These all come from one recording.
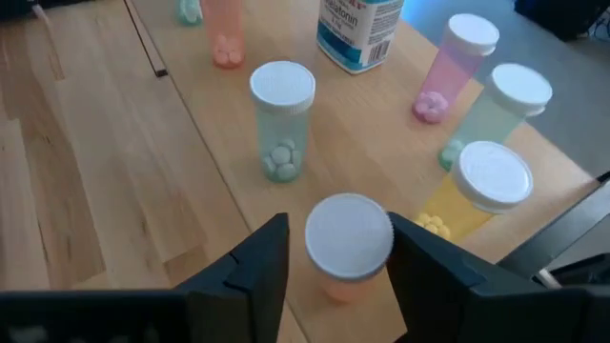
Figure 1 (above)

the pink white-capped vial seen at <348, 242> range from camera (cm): 8.9
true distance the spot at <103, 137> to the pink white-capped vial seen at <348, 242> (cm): 36.7
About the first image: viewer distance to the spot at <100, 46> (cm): 43.4
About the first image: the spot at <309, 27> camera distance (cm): 25.0
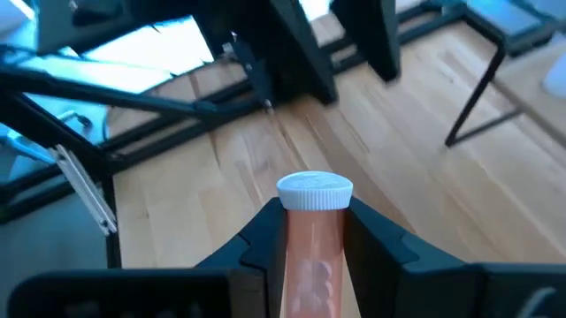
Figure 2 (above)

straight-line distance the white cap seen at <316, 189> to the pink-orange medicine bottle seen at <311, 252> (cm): 2.1
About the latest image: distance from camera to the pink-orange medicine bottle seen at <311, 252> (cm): 9.3
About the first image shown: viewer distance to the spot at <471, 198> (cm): 11.0
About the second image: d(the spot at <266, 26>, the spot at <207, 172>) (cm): 36.1
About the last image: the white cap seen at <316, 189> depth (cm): 9.0
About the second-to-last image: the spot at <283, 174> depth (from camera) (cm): 16.5
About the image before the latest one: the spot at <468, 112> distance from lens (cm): 16.0
